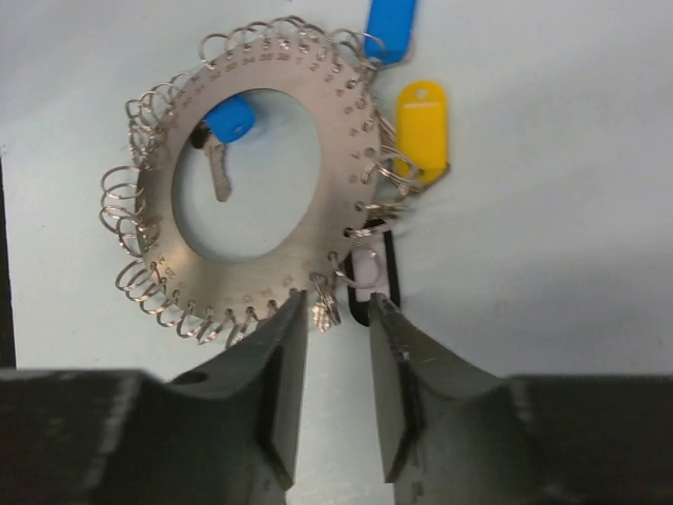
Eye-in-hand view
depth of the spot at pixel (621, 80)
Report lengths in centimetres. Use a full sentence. The spot at pixel (621, 80) lies at roughly 16.6 cm from the camera.
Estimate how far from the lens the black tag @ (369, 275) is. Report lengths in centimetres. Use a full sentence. The black tag @ (369, 275) appears at a camera distance of 17.7 cm.
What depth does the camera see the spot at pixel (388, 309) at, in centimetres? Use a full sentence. The camera's distance to the spot at pixel (388, 309) comes out to 12.4 cm.
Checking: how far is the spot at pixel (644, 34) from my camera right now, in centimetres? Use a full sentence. The camera is separated from the spot at pixel (644, 34) by 16.6 cm.
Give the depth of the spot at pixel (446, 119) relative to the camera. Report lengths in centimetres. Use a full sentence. Relative to the camera, the spot at pixel (446, 119) sits at a depth of 18.1 cm.
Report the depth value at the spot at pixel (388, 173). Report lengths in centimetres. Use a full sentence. In camera coordinates, the spot at pixel (388, 173) has a depth of 17.3 cm.
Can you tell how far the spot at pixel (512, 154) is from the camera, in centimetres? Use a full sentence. By my estimate, the spot at pixel (512, 154) is 17.3 cm from the camera.
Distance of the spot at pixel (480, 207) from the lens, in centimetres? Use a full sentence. Along the camera's viewing axis, the spot at pixel (480, 207) is 17.2 cm out.
